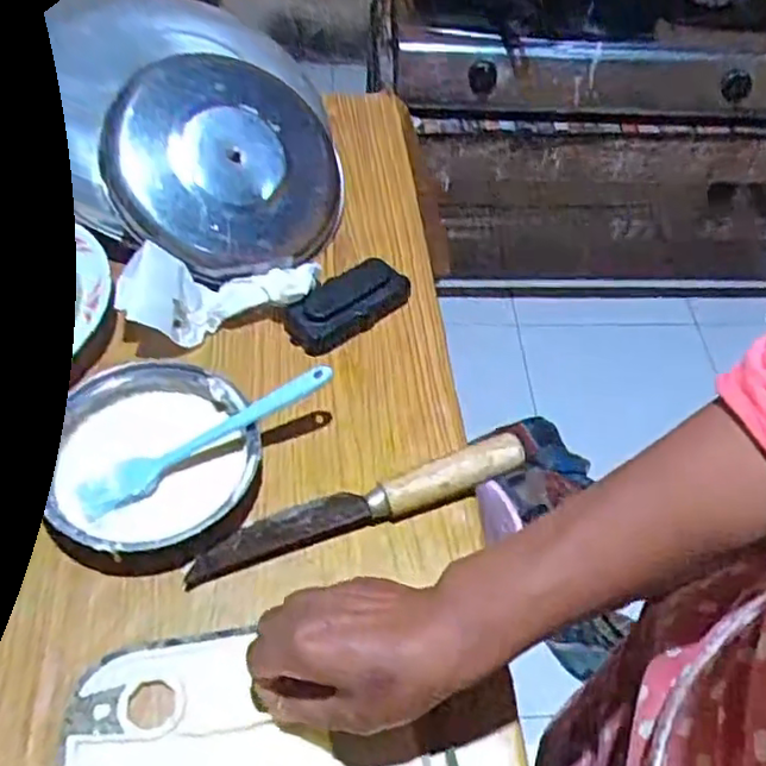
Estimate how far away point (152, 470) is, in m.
0.51
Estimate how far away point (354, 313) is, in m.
0.61
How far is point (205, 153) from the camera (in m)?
0.63
